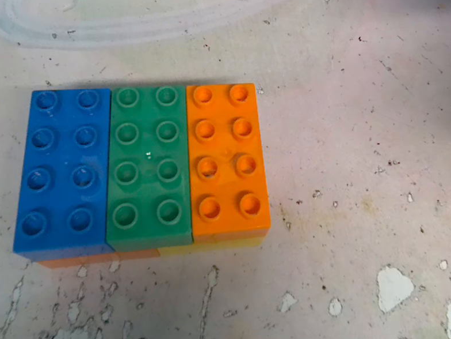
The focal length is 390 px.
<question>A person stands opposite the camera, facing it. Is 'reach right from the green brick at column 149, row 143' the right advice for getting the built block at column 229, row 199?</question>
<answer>no</answer>
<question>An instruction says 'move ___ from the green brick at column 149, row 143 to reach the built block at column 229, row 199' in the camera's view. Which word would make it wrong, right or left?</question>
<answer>left</answer>
